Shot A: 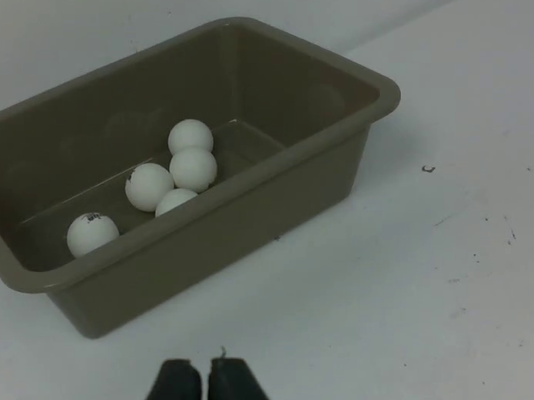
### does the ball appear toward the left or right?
Left

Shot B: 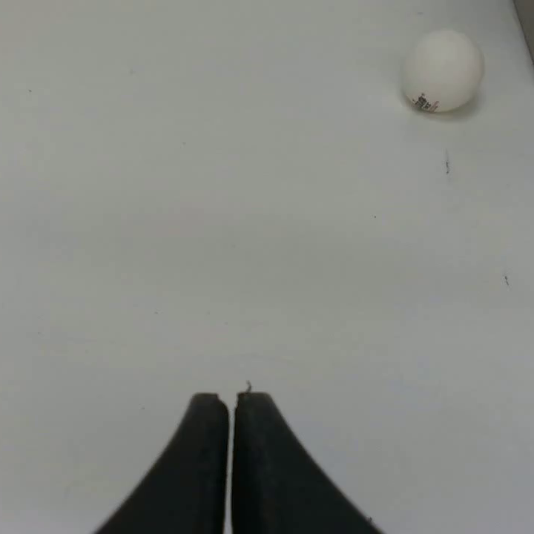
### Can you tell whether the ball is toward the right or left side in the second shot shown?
Right

